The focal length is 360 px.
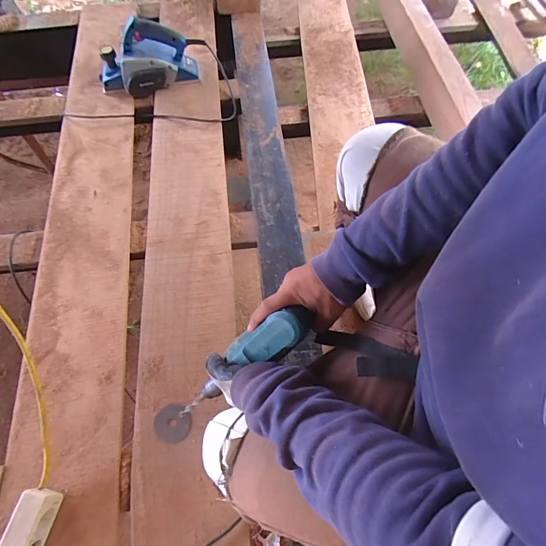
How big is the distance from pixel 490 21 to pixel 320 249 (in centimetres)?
143.4

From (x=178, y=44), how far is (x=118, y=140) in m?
0.323

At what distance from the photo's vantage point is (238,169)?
6.310 feet

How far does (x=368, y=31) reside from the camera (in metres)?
1.500

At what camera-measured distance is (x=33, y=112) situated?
3.651 ft

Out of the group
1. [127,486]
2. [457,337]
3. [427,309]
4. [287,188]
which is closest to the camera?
[457,337]

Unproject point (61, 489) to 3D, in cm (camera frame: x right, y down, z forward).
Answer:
(-34.3, 35.1, 55.0)

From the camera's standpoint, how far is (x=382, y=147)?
488 millimetres

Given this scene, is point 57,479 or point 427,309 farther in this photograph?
point 57,479

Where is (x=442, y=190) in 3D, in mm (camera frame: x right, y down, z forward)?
(173, -82, 385)

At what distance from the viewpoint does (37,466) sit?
57.3cm

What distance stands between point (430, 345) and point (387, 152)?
0.954 ft

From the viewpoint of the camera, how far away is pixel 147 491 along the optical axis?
1.790 ft

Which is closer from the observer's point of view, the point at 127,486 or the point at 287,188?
the point at 127,486

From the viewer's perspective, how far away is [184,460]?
0.571 m

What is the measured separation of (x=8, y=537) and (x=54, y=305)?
40.6 cm

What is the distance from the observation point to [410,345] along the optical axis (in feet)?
1.388

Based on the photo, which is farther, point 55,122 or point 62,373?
point 55,122

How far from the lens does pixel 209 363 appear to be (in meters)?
0.490

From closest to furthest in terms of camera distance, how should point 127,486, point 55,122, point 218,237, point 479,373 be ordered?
point 479,373 < point 127,486 < point 218,237 < point 55,122

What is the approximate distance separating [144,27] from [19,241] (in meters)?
0.641

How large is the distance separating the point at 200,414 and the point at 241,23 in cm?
129.5

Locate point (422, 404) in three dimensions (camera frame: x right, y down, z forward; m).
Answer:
(0.153, 0.136, 0.368)
